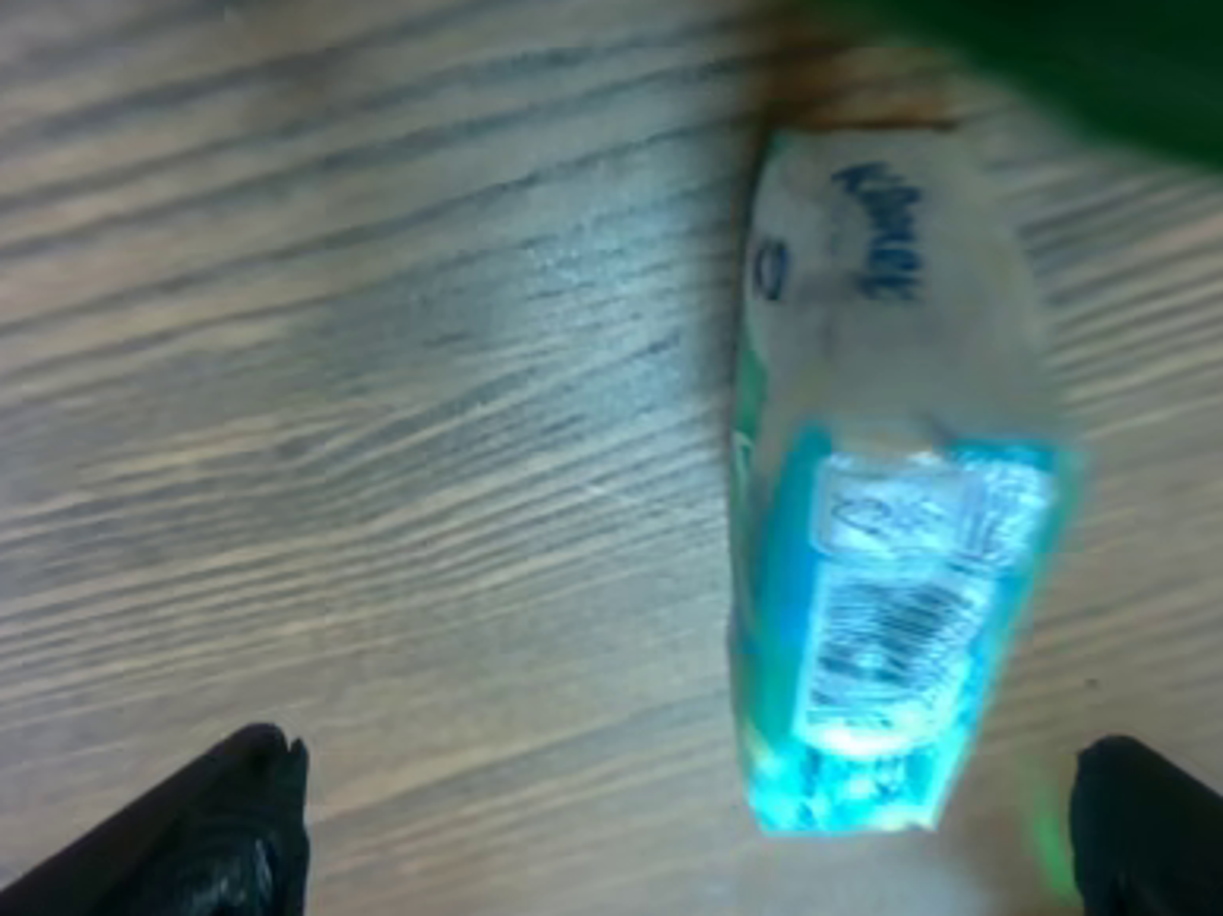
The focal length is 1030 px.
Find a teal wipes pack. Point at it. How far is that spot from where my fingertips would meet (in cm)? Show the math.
Where the fingertips would meet: at (718, 786), depth ≈ 9.5 cm
Teal wipes pack: at (908, 465), depth ≈ 8.3 cm
Ahead = object depth − fingertip depth = 8.3 − 9.5 = -1.2 cm
Right of the fingertips ≈ 1.5 cm
Down from the fingertips ≈ -3.0 cm
Distance = √(ahead² + right² + down²) = √((-1.2)² + 1.5² + (-3.0)²) = 3.6 cm
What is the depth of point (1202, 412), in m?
0.16
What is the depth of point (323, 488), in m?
0.15
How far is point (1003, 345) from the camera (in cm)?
9.0
